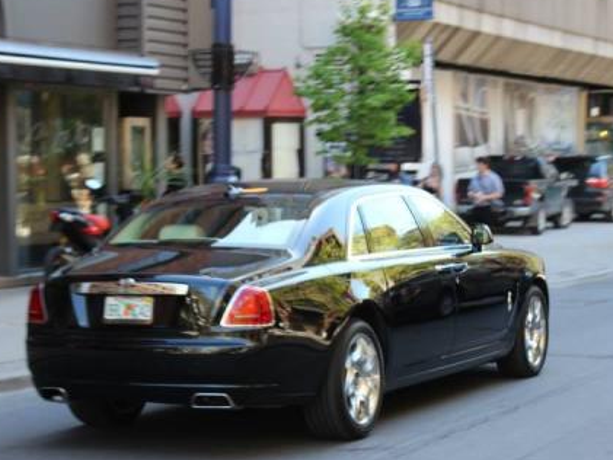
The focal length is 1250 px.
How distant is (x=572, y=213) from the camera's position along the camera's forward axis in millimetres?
32560

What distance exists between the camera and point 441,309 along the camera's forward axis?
8.50 m

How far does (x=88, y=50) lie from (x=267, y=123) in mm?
9295

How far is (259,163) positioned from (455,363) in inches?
687

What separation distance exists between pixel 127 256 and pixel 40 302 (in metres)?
0.59

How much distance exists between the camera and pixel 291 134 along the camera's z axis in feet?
86.0

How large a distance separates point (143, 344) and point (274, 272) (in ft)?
2.78

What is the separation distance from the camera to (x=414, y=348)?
26.8ft

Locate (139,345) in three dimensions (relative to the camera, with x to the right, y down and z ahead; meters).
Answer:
(-0.94, 0.65, 7.06)

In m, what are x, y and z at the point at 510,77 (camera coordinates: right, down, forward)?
(5.79, -4.33, 35.46)

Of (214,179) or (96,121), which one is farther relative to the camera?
(96,121)

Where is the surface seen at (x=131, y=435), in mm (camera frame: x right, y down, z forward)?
(-1113, 1313, 8012)

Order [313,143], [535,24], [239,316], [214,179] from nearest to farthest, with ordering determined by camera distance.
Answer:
[239,316], [214,179], [313,143], [535,24]

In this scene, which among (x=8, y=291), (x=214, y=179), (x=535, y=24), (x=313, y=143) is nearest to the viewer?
(x=214, y=179)

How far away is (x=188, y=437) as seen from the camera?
792 centimetres

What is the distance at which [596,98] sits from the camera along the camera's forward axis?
42690 millimetres

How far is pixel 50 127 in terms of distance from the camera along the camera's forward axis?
56.3 ft

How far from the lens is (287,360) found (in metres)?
7.06

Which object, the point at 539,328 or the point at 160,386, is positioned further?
the point at 539,328

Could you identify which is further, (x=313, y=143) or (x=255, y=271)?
(x=313, y=143)

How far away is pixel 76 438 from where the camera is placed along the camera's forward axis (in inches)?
315

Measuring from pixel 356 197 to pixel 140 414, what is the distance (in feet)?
7.15

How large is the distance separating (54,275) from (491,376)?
4.07m
